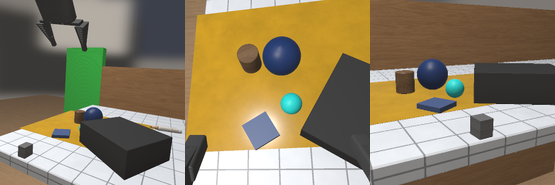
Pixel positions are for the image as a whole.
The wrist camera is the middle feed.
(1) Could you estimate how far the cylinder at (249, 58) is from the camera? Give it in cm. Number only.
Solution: 38.9
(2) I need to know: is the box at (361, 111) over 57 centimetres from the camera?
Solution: nope
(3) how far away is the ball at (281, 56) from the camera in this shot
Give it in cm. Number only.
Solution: 36.1
